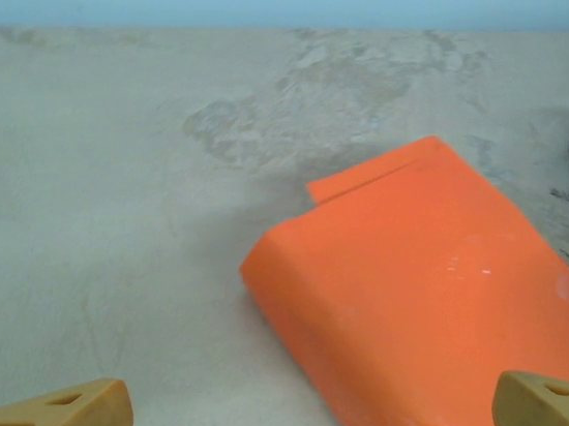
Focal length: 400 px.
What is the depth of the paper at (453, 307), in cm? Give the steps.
Physical size ~ 16.3 cm
Opposite edges: (328, 404), (542, 239)
Size in the image = sqrt((542 - 328)**2 + (404 - 239)**2) = 270 px
Distance from the camera = focal length * physical size / size in the image = 400 * 16.3 / 270 = 24.1 cm
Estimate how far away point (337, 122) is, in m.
0.380
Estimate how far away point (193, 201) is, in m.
0.303
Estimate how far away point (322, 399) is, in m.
0.244
